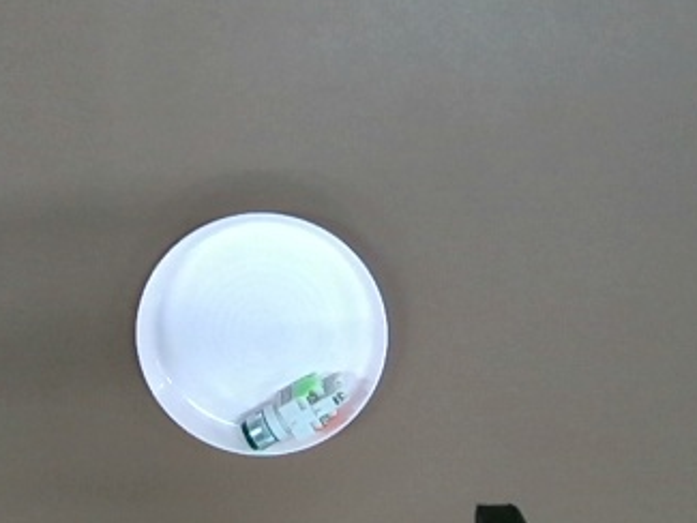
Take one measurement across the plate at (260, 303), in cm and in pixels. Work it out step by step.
Physical size ≈ 18.4 cm
Edge pixels: (138, 333), (387, 333)
Size in the image = 387 - 138 = 249 px
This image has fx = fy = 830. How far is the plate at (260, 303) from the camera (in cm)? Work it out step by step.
Depth = focal length × physical size / size in the image = 830 × 18.4 / 249 = 61.3 cm
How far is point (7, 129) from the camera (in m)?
0.604
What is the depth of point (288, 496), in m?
0.646
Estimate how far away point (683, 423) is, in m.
0.632
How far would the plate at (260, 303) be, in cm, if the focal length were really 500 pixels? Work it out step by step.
Depth = focal length × physical size / size in the image = 500 × 18.4 / 249 = 36.9 cm
